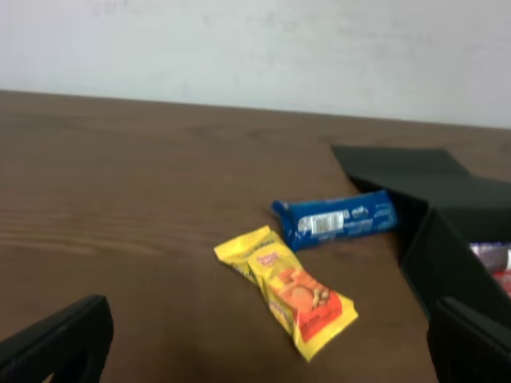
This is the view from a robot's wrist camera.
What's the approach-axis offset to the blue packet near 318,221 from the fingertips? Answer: 21.7 cm
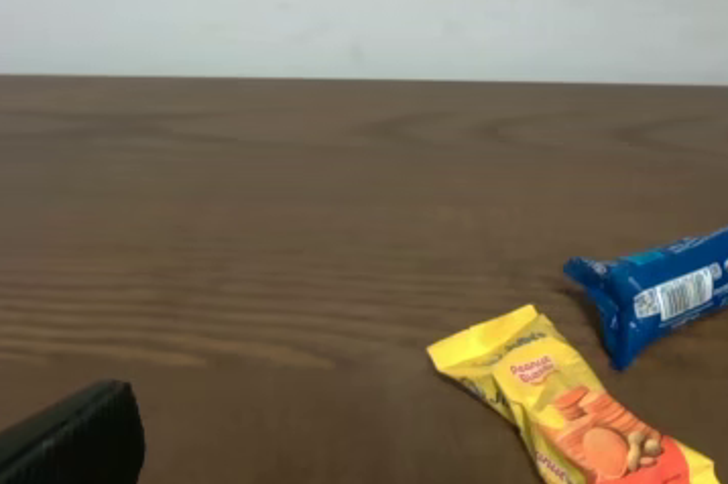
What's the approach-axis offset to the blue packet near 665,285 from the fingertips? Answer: 19.0 cm
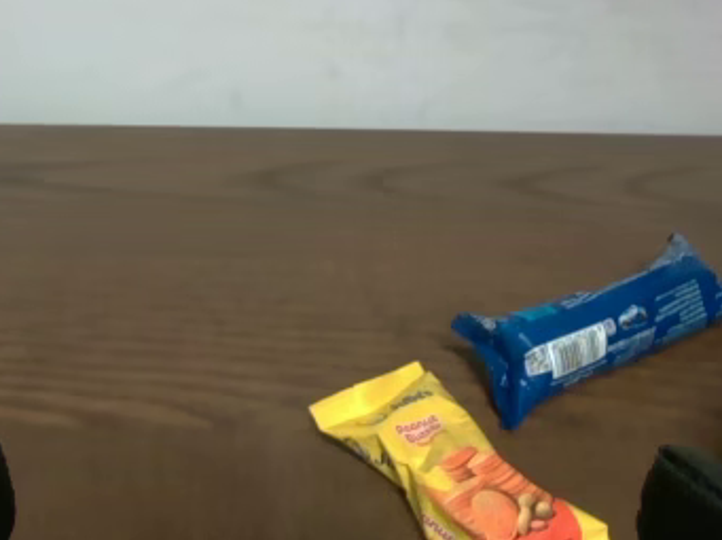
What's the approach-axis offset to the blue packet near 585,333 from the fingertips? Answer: 19.7 cm
